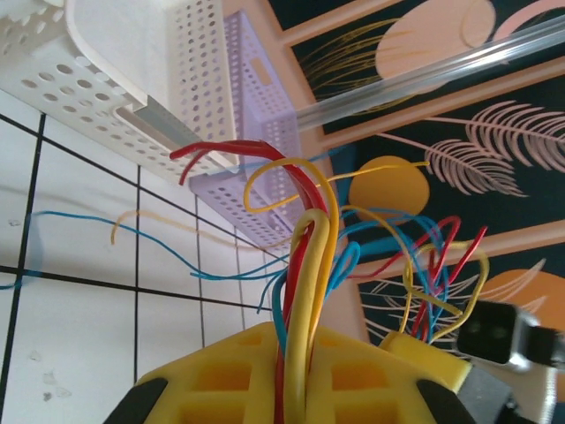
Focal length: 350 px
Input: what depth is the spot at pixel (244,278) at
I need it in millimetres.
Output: Approx. 492 millimetres.
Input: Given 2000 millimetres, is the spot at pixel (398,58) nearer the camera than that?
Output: Yep.
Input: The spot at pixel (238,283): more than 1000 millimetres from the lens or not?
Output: Nope.
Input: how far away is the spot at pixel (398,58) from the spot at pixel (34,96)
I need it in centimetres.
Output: Approx. 76.7 centimetres.
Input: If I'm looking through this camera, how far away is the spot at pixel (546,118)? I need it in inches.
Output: Approx. 29.0 inches.
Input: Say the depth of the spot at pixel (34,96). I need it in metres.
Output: Approx. 0.238 metres.
